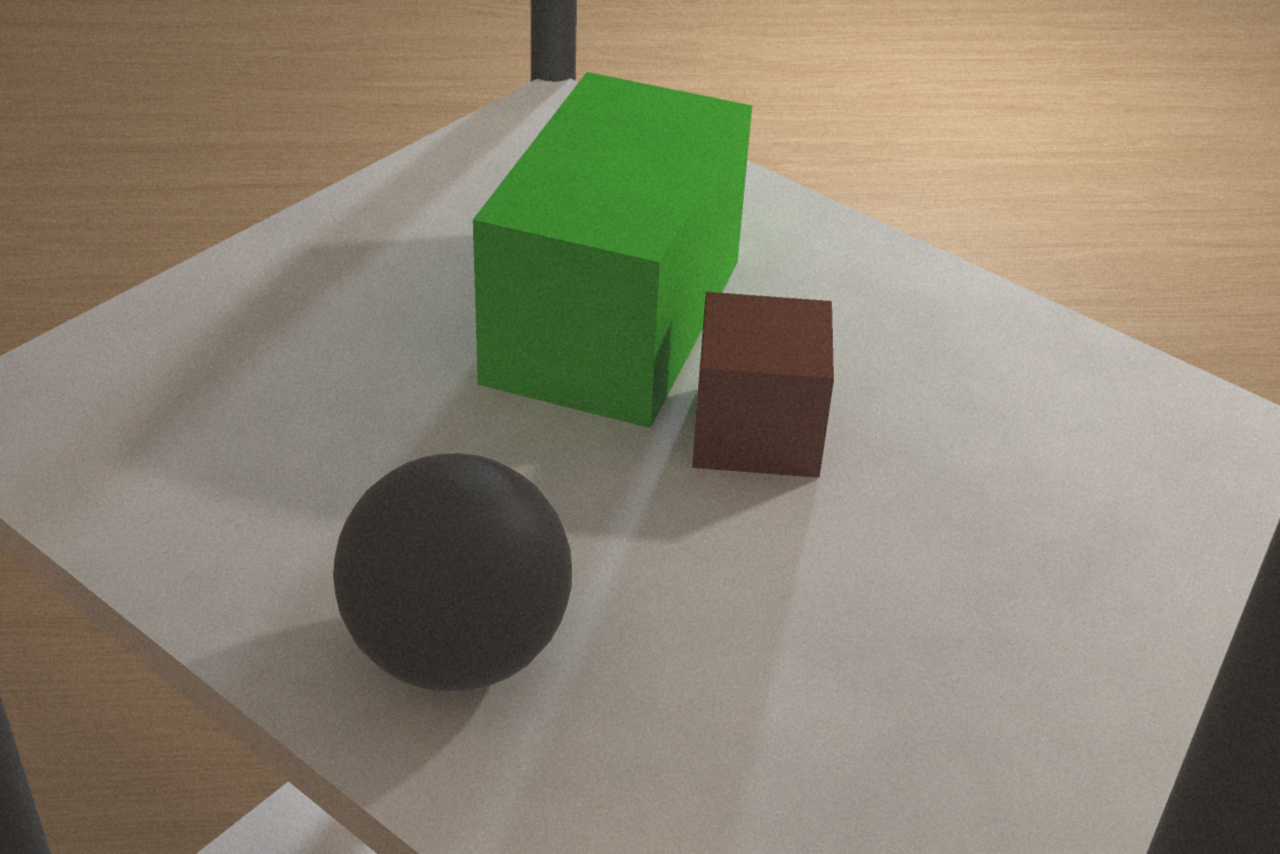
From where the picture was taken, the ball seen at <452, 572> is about 37.1 cm away.
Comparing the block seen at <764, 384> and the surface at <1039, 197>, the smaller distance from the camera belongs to the block seen at <764, 384>.
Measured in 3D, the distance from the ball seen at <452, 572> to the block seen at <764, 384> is 11.9 cm.
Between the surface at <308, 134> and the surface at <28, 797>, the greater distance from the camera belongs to the surface at <308, 134>.
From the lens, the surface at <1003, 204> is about 113.0 cm away.
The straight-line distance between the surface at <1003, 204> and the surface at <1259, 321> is 18.7 cm.
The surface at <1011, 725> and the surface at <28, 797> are 36.1 cm apart.
